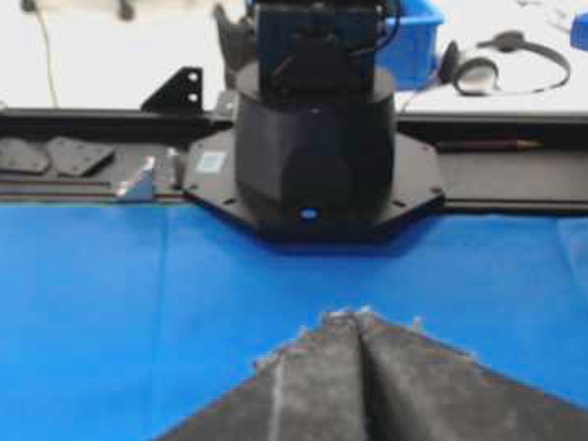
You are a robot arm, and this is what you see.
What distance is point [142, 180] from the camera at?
Roughly 31.9 inches.
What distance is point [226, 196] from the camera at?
It's roughly 30.6 inches from the lens.
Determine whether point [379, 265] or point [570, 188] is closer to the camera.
Going with point [379, 265].
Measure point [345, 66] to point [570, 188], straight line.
They're about 9.7 inches apart.
